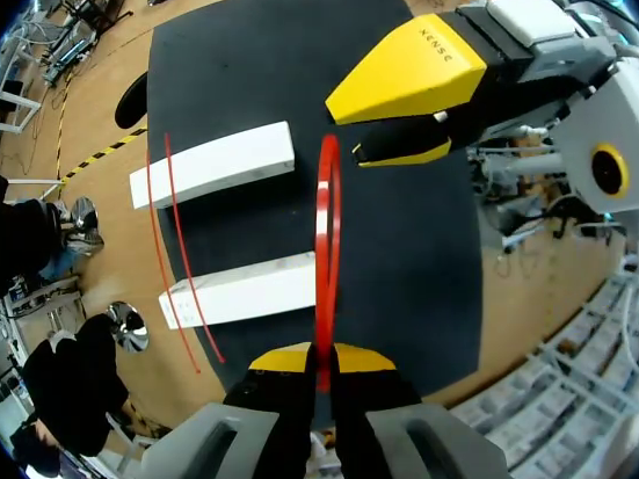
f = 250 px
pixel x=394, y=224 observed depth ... 47.8 centimeters
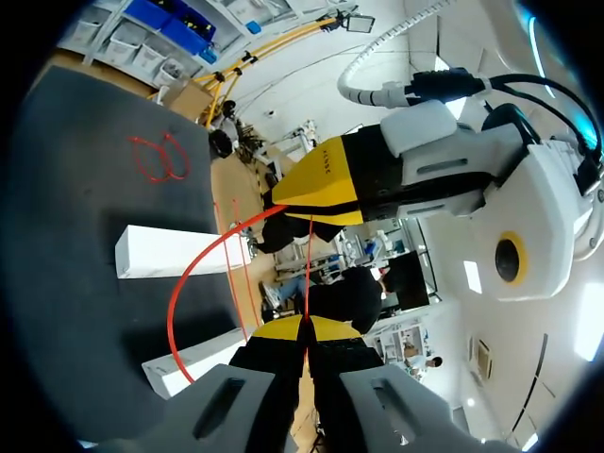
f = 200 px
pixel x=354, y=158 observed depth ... 7.9 centimeters
